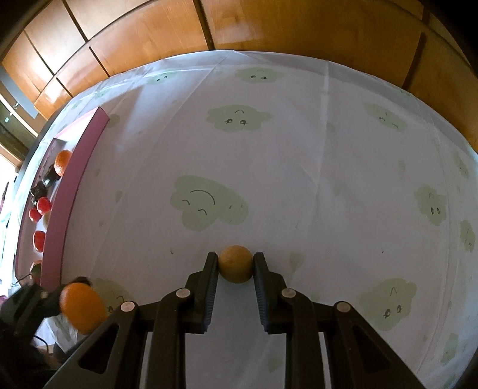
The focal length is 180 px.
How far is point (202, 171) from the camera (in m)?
0.153
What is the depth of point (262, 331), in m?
0.103
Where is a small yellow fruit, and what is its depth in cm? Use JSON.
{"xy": [234, 262], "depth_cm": 10.6}
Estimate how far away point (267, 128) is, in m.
0.160
